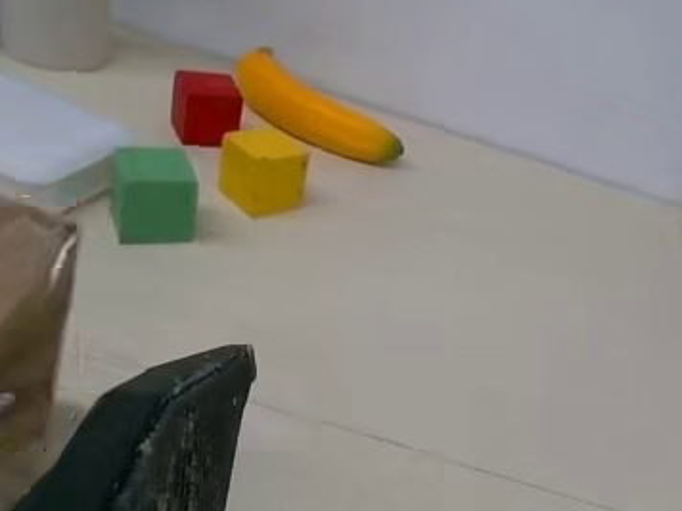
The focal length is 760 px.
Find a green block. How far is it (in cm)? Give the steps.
Position in the image: (152, 178)
Edge pixels: (155, 148), (155, 242)
Span in the image = 242 - 148 = 94 px
Actual span ~ 5.5 cm
Depth = focal length * actual span / span in the image = 760 * 5.5 / 94 = 44.5 cm
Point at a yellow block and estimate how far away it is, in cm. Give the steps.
Position in the image: (263, 169)
Edge pixels: (263, 129), (263, 215)
Span in the image = 215 - 129 = 86 px
Actual span ~ 5.7 cm
Depth = focal length * actual span / span in the image = 760 * 5.7 / 86 = 50.4 cm
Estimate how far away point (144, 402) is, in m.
0.076
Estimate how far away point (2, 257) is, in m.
0.220
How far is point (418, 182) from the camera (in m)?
0.605
